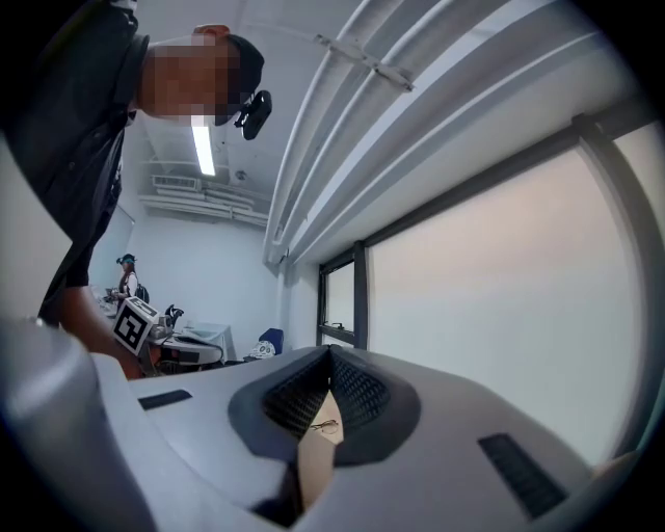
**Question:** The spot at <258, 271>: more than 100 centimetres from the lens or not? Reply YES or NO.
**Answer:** YES

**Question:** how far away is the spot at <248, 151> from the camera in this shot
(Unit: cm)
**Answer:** About 173 centimetres

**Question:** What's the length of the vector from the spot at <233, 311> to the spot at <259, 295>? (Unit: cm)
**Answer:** About 50 centimetres

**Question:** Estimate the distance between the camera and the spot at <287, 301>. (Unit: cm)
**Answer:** About 244 centimetres

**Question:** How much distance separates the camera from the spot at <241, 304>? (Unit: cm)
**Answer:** About 236 centimetres

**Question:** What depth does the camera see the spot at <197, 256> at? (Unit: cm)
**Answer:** About 219 centimetres

